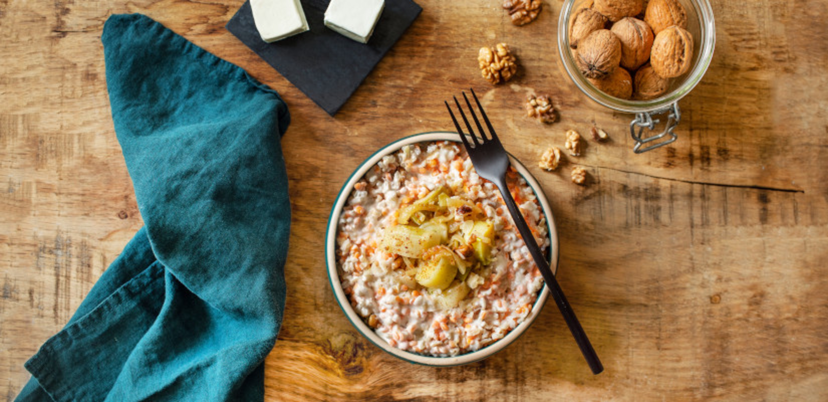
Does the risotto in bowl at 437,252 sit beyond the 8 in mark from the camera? yes
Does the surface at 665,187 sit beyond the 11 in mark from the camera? yes
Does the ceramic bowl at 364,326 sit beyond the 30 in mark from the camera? no
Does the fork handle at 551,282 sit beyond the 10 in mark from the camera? yes
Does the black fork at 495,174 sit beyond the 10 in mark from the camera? yes
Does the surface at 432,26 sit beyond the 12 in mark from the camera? yes
